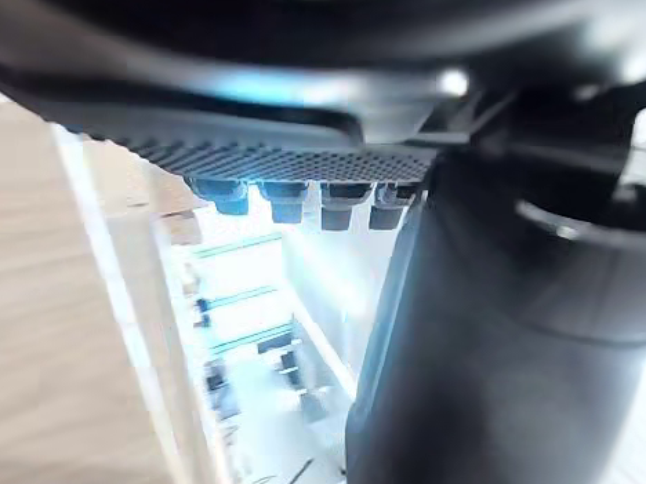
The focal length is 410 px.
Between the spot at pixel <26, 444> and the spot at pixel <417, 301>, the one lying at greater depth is the spot at pixel <26, 444>.
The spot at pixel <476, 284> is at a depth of 2 inches.
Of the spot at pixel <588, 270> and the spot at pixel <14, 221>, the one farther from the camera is the spot at pixel <14, 221>.
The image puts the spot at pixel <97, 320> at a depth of 8 inches.
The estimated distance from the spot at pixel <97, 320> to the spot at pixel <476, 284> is 8 inches.
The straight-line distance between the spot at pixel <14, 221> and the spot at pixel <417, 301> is 7 inches.
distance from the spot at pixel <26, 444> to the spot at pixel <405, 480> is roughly 8 inches
